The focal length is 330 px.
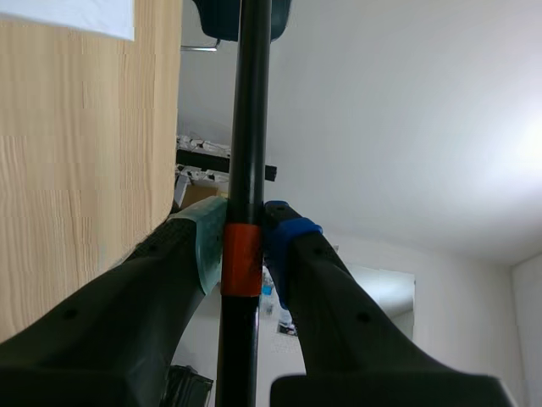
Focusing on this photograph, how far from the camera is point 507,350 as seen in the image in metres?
2.18

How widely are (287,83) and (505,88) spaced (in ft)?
2.71

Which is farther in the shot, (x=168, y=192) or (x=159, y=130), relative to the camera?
(x=168, y=192)

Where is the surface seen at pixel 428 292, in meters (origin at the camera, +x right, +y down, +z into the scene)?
(1.072, 0.638, 2.325)

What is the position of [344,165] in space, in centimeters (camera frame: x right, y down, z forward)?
(36.5, -19.4, 178.5)

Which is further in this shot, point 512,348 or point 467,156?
point 512,348

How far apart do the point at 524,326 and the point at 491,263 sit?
1.471 feet

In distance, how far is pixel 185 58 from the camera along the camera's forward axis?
139.7 cm

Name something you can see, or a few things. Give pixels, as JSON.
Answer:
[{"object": "rod", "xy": [251, 110]}]

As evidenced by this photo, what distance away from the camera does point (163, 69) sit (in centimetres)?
43.8

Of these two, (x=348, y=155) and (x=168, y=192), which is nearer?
(x=168, y=192)

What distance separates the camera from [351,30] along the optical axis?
1142 mm

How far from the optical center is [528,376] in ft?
6.81

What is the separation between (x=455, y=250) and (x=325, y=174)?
3.992 ft

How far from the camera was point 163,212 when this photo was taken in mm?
535

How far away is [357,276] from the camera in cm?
237.6

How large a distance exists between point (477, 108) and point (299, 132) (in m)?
0.76

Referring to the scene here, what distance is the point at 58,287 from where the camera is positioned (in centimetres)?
32.1
